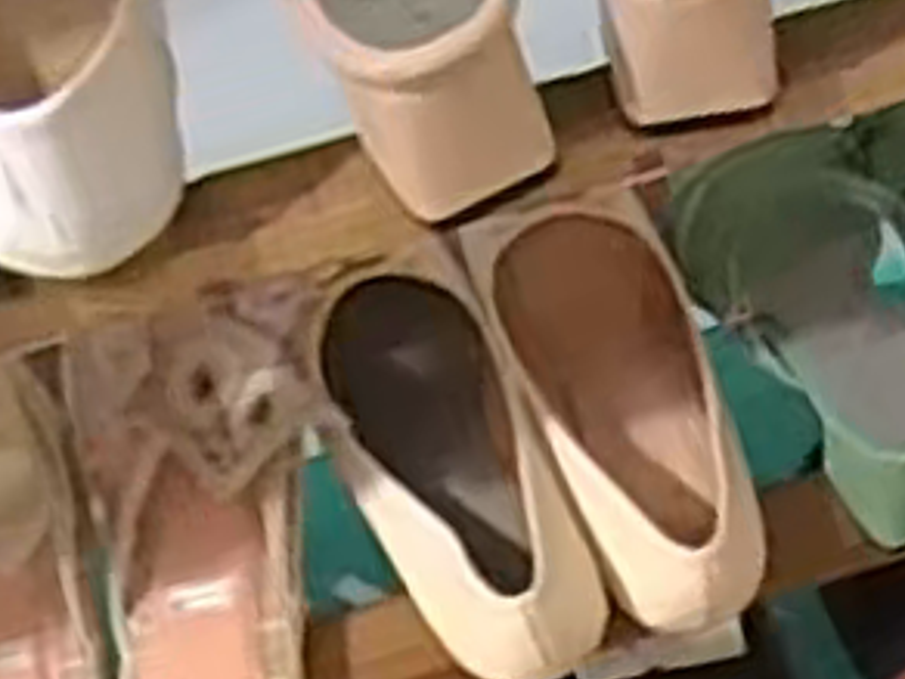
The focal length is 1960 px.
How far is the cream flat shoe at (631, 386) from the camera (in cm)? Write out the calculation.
Edges: (539, 198), (724, 628)
Real span parallel to the image plane ≈ 17.9 cm
Span in the image = sqrt((724 - 539)^2 + (628 - 198)^2) = 468 px
Distance from the camera = focal length * real span / span in the image = 1960 * 17.9 / 468 = 75.0 cm
